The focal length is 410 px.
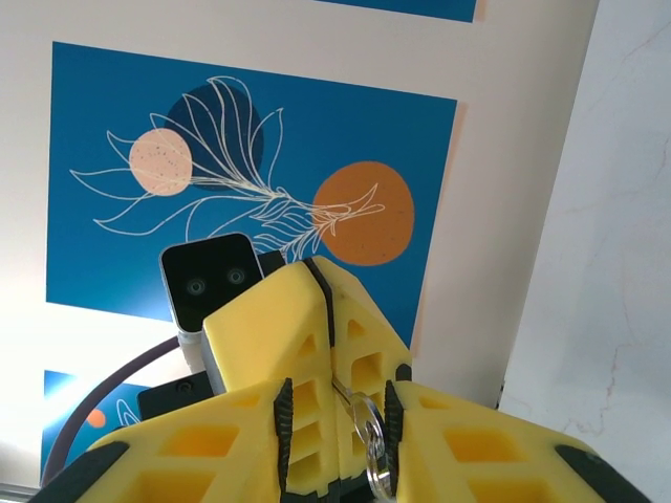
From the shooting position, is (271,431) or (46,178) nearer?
(271,431)

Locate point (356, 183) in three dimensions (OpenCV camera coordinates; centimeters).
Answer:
(3.6, -10.3, 62.9)

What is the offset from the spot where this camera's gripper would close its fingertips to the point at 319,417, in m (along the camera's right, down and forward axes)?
(-0.005, 0.010, 0.013)

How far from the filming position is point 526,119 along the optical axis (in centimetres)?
59.9

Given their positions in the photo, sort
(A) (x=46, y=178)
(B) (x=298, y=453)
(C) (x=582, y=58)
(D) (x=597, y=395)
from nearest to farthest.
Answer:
(B) (x=298, y=453) < (D) (x=597, y=395) < (C) (x=582, y=58) < (A) (x=46, y=178)

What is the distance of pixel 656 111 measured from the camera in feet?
1.22

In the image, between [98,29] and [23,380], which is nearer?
[98,29]

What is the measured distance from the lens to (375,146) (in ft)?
2.03

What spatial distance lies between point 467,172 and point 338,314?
570 millimetres

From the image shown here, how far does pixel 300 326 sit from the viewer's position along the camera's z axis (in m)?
0.10

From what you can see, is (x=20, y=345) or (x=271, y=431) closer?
(x=271, y=431)

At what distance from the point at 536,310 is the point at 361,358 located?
0.49 meters

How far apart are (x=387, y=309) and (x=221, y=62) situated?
0.45m

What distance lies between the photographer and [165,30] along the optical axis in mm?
604

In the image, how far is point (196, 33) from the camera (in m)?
0.60

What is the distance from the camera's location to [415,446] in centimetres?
6.5

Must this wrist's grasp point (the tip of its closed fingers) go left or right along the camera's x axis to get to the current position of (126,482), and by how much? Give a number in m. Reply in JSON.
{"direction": "left", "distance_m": 0.029}

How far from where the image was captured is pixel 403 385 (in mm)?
85

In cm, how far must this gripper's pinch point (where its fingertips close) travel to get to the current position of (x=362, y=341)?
1.8

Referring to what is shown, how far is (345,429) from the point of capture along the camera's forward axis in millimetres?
113

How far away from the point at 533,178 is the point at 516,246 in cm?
10.4

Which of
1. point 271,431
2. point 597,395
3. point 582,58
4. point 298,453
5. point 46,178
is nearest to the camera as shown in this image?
point 271,431

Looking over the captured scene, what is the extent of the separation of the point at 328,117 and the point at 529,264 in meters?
0.38

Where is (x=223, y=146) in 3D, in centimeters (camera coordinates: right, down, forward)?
(-16.8, -16.1, 62.9)

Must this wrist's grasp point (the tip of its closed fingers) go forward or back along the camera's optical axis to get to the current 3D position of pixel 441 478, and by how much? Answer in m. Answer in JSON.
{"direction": "back", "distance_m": 0.038}

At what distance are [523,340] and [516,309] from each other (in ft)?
0.32

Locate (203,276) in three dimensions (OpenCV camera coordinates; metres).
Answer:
(-0.059, 0.011, 0.186)
